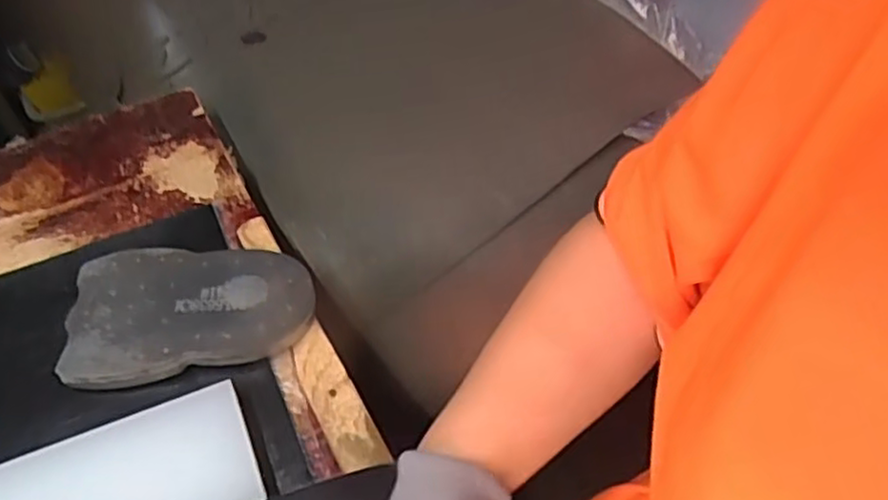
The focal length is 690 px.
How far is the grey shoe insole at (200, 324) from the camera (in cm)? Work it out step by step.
Opposite edges: (64, 326), (315, 295)
True size ≈ 20.2 cm
Size in pixels = √((315 - 64)² + (326 - 295)²) = 253 px
Distance = focal length · true size / size in pixels = 690 · 20.2 / 253 = 55.1 cm
